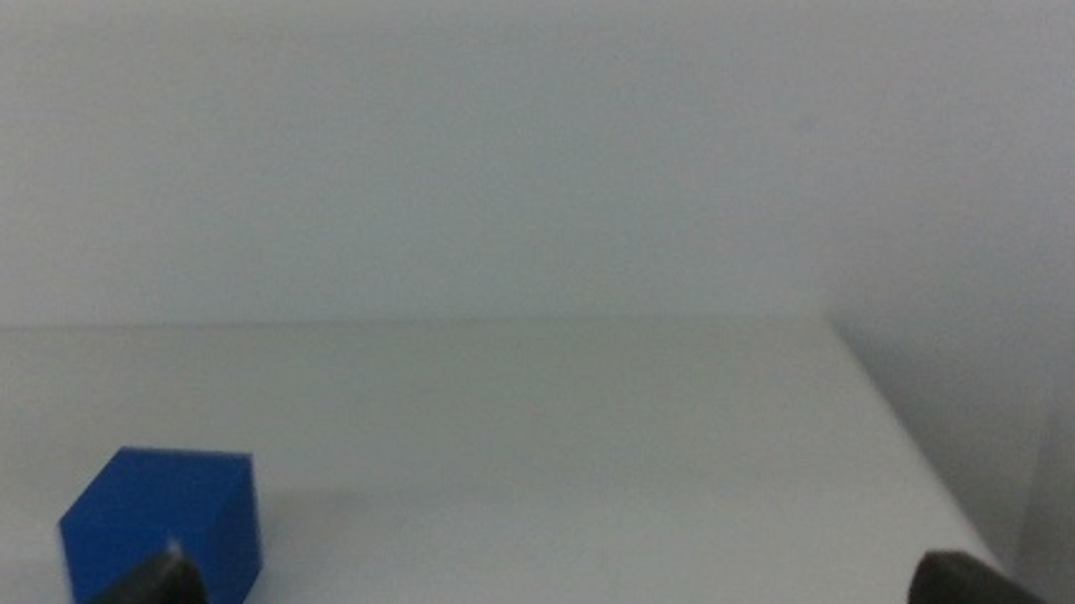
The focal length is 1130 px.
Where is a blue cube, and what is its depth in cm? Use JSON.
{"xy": [169, 497], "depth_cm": 40.6}
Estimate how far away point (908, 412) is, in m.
0.700
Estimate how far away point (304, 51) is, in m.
0.597
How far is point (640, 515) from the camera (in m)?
0.499
